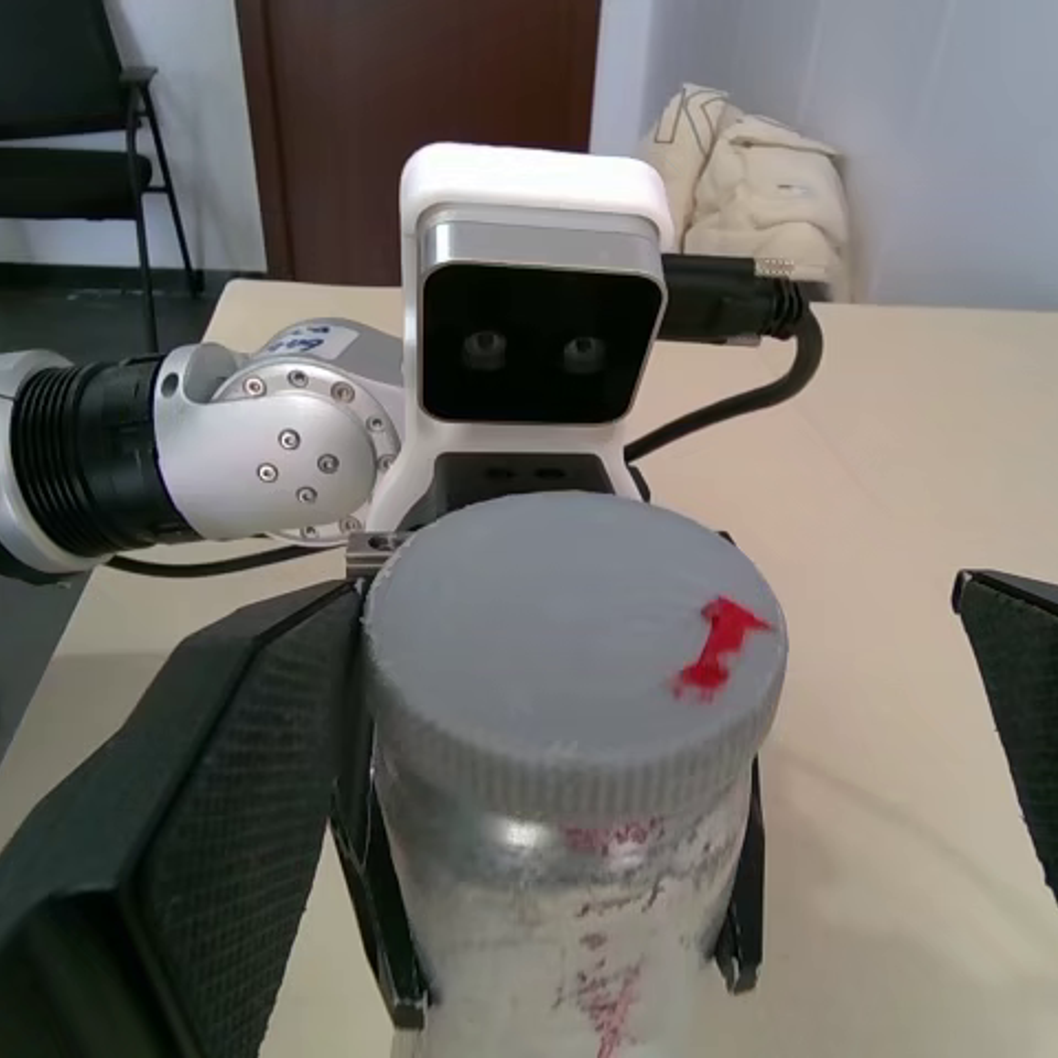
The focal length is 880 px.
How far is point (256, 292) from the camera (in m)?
0.636
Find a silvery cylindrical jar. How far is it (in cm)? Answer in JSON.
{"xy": [576, 651], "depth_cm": 8.8}
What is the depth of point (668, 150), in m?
1.390
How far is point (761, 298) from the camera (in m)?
0.169
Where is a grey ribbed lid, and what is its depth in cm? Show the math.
Position in the image: (536, 627)
Edges: (369, 656), (785, 656)
Size in the image = 785 - 369 = 416 px
True size ≈ 4.2 cm
Depth = focal length * true size / size in the image = 880 * 4.2 / 416 = 8.9 cm
